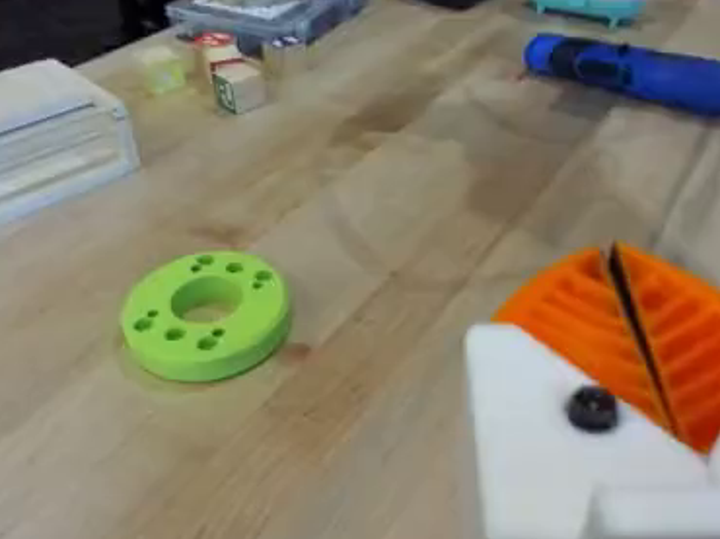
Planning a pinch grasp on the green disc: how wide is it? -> It's about 8.8 cm across.
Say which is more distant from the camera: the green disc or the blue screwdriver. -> The blue screwdriver sits farther back.
